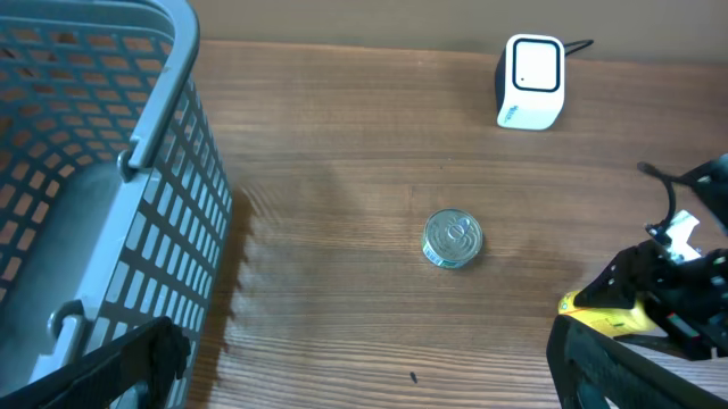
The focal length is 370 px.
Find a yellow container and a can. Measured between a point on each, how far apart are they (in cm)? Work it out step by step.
Yellow container: at (615, 322), depth: about 37.5 cm
Can: at (453, 233), depth: about 47.7 cm
Difference across the image: about 16.6 cm
Depth difference = 47.7 - 37.5 = 10.2 cm
Distance = sqrt(difference across the image^2 + depth difference^2) = sqrt(16.6^2 + 10.2^2) = 19.5 cm
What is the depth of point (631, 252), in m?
0.36
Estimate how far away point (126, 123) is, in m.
0.43
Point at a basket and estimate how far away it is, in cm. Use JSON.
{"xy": [117, 200], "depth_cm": 22.3}
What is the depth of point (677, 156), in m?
0.57
